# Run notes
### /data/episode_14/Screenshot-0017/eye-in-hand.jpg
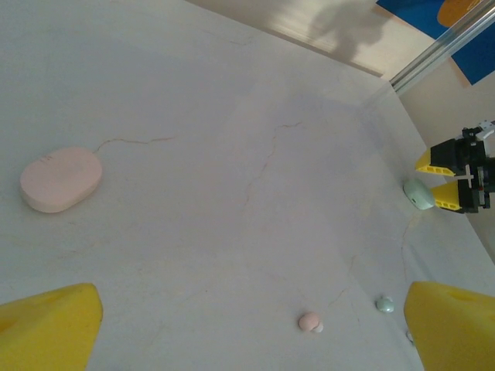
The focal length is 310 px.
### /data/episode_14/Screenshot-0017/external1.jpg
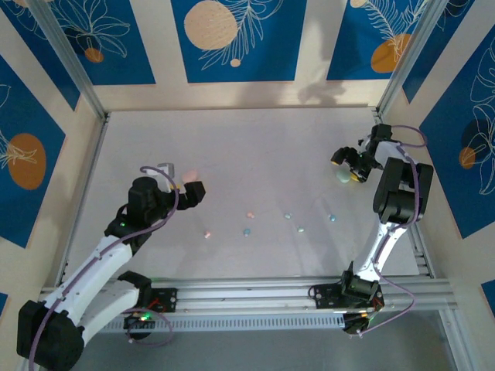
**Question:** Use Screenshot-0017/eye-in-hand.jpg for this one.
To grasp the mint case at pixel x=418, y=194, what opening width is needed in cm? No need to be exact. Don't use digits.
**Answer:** four centimetres

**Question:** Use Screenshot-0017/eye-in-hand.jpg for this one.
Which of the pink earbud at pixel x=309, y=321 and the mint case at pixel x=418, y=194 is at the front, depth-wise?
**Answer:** the pink earbud

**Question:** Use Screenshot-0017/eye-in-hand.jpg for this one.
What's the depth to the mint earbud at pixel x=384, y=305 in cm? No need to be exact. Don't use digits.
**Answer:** thirty-seven centimetres

